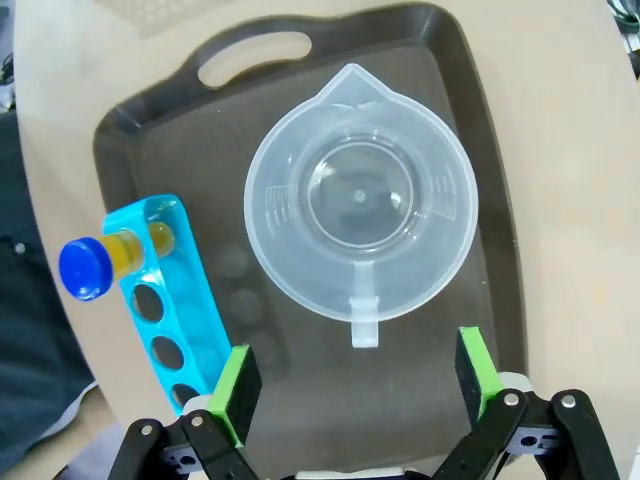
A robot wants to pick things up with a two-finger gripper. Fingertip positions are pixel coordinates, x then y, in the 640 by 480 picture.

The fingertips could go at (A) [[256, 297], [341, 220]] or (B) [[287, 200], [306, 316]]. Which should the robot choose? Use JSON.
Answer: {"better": "A", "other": "finger_hits_object"}

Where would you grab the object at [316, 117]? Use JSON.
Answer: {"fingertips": [[385, 172], [437, 83]]}

